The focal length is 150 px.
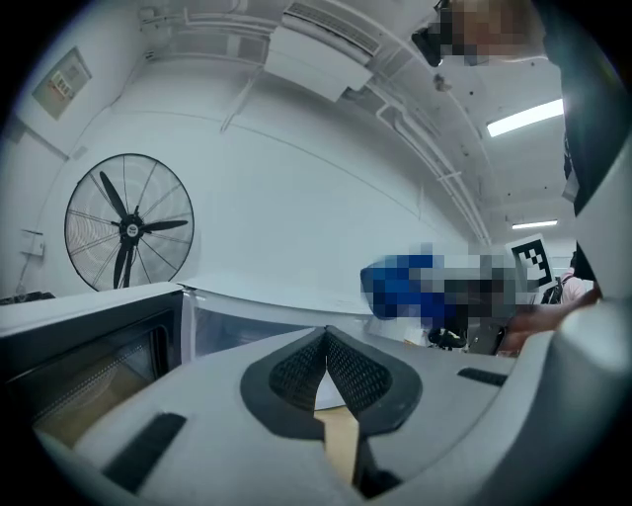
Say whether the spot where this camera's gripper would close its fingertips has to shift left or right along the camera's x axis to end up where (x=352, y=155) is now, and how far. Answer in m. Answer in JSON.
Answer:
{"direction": "right", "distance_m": 0.346}

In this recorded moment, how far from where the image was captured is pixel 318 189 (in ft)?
4.170

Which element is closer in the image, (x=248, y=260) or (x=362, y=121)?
(x=248, y=260)

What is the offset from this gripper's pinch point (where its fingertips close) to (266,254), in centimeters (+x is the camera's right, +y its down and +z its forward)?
(-40.7, -4.0, 96.7)

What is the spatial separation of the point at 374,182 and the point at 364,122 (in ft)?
3.030

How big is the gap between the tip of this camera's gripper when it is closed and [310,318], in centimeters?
14.0

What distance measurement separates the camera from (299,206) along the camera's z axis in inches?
47.07

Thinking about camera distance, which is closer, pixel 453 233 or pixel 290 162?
pixel 290 162

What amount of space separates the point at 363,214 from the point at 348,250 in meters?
0.424

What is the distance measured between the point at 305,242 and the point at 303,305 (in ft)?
3.247

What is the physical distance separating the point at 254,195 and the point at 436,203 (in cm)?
283.6

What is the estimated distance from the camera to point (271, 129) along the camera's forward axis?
3.608ft

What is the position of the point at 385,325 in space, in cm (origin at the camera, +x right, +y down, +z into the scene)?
(13.1, 14.5, 26.6)

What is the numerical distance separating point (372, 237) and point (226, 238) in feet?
4.371

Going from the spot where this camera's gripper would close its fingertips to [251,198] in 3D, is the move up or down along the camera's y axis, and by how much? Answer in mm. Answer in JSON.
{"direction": "up", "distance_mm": 468}

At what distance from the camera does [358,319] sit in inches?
10.65

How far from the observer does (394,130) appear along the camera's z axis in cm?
130.2

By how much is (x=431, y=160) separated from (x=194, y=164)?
253.5 centimetres

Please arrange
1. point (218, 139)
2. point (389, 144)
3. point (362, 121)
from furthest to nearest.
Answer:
1. point (389, 144)
2. point (362, 121)
3. point (218, 139)

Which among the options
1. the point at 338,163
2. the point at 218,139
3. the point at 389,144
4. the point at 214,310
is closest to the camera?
the point at 214,310

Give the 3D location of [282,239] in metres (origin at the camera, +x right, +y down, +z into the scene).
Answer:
(-0.284, -0.101, 1.133)

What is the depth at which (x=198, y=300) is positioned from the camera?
17.9cm

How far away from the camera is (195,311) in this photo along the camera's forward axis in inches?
7.04

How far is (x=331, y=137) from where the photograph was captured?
53.33 inches

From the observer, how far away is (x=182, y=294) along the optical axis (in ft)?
0.523

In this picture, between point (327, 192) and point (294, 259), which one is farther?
point (327, 192)

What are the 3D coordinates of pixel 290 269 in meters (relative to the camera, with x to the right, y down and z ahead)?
(-0.225, 0.130, 1.148)
